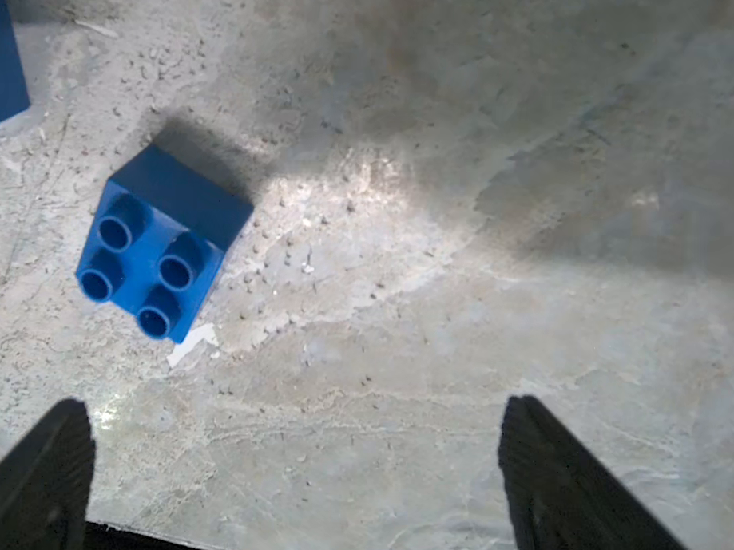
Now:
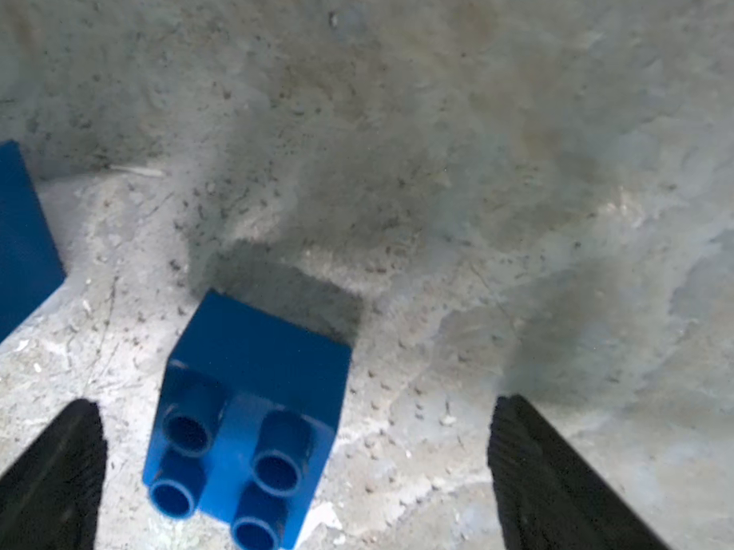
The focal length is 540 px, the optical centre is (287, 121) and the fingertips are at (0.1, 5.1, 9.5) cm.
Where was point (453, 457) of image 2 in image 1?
[307, 299]
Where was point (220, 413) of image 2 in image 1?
[141, 226]
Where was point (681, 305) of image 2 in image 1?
[483, 204]
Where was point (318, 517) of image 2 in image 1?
[201, 334]
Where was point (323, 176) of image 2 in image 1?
[239, 59]
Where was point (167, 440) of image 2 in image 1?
[96, 239]
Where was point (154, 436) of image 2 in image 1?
[85, 245]
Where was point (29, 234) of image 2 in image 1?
[3, 62]
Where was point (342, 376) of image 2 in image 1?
[234, 221]
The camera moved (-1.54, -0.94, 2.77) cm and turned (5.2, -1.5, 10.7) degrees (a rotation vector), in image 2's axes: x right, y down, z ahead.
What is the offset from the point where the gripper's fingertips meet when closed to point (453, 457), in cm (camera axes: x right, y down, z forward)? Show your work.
Same point in image 1: (307, 299)
Lens distortion: small
Corrected for the turn = (307, 299) rotated by (-5.2, 1.5, -10.7) degrees = (361, 347)
Disparity in y = 347 - 457 = -110 px
Pixels from centre = 347 - 121 = 226 px
Depth = (focal length × move down - pixels from centre × move ahead) / disparity = (540 × (-0.94) - 226 × 2.77) / (-110) = (-507.6 - 626.02) / (-110) = -1133.62 / (-110) = 10.3 cm
Right of the camera ≈ 3.1 cm
Down from the camera ≈ 6.0 cm
Offset = (right, down, depth) - fingertips = (3.1, 6.0, 10.3) - (0.1, 5.1, 9.5) = (3.0, 0.9, 0.8) cm
Between the fingers? maybe
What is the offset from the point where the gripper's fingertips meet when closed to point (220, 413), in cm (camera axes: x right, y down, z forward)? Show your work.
Same point in image 1: (141, 226)
Lens distortion: small, but non-square pixels can throw off triangulation
Estimated depth ≈ 9.4 cm
Right of the camera ≈ -1.2 cm
Down from the camera ≈ 4.8 cm
Offset = (right, down, depth) - fingertips = (-1.2, 4.8, 9.4) - (0.1, 5.1, 9.5) = (-1.3, -0.3, -0.1) cm
Between the fingers? yes
